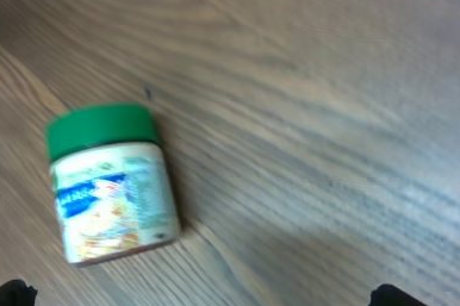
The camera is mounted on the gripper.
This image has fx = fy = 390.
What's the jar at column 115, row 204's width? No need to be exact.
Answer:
6 cm
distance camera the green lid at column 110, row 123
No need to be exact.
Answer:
22 cm
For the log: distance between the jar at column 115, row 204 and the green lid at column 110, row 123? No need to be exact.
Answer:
5 cm
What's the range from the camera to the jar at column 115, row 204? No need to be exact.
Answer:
21 cm
